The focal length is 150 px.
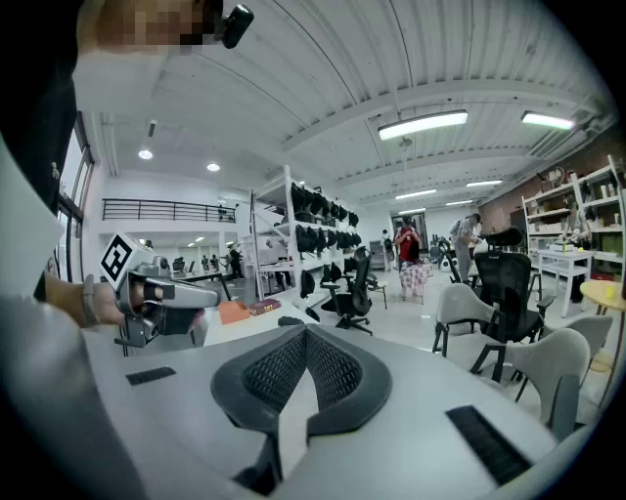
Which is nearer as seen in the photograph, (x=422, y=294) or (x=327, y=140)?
(x=327, y=140)

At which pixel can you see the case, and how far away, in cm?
(291, 320), 74.4 cm

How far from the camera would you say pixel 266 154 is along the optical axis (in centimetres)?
200.0

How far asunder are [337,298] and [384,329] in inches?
30.71

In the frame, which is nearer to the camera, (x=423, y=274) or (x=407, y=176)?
(x=423, y=274)

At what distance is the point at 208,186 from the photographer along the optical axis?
17.439 feet

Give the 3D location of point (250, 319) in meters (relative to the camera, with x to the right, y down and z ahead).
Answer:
(-0.395, 0.463, 0.874)

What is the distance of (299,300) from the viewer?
1318mm

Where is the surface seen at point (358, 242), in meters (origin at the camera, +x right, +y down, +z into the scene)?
(0.871, -0.117, 2.686)

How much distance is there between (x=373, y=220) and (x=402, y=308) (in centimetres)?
397.9

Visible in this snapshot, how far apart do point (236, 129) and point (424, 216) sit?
6178mm

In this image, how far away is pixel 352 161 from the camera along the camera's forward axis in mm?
2779

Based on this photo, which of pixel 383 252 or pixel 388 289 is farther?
pixel 383 252

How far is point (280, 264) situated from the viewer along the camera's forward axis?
1635mm

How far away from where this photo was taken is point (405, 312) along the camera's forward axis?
80.31 inches

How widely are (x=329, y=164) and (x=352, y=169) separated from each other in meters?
0.64

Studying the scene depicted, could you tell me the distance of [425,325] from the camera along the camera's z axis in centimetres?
155.9

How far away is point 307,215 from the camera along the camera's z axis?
1.83 metres
